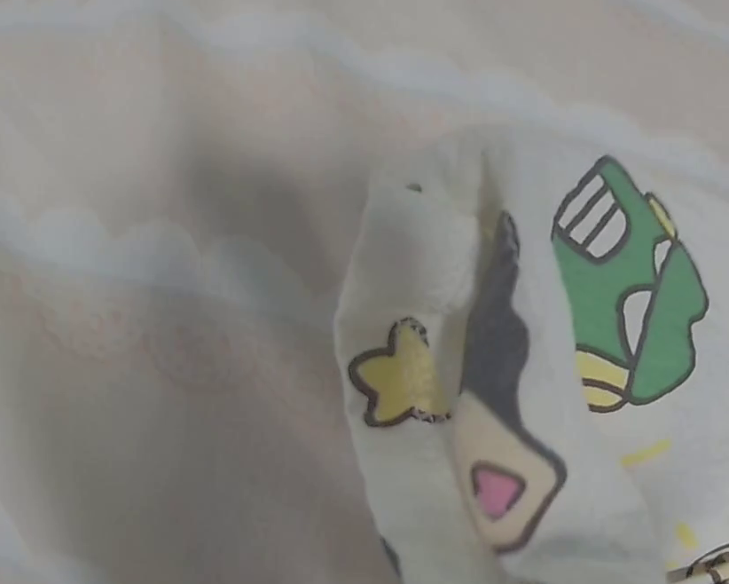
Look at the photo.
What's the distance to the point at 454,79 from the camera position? 12.6 cm
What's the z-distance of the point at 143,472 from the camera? 9.4 cm
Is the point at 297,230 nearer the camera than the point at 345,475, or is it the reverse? the point at 345,475
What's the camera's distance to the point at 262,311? 10.4 cm
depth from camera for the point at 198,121 12.4 cm
